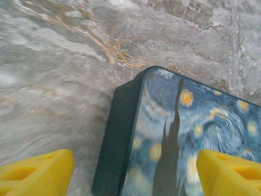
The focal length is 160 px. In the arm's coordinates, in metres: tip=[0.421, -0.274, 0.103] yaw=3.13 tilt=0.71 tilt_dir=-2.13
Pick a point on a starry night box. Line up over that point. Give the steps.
Starry night box: at (179, 134)
Going straight down, the gripper lands at: (128, 155)
Offset right in the image ≈ 0.041 m
Offset up in the image ≈ 0.011 m
Image right, in the arm's axes = (cos(yaw), sin(yaw)) = (cos(3.13), sin(3.13)) = (-1.000, 0.012)
Image up, in the arm's axes = (-sin(yaw), cos(yaw)) = (-0.012, -1.000)
Move = offset right × image right + offset up × image up = 0.041 × (-1.000, 0.012) + 0.011 × (-0.012, -1.000) = (-0.041, -0.011) m
Target = tip + move = (0.421, -0.274) + (-0.041, -0.011) = (0.380, -0.285) m
Distance to move = √((-0.041)² + (-0.011)²) = 0.042 m
Lined up to begin with (within 0.02 m)? 0.042 ≥ 0.02, so no
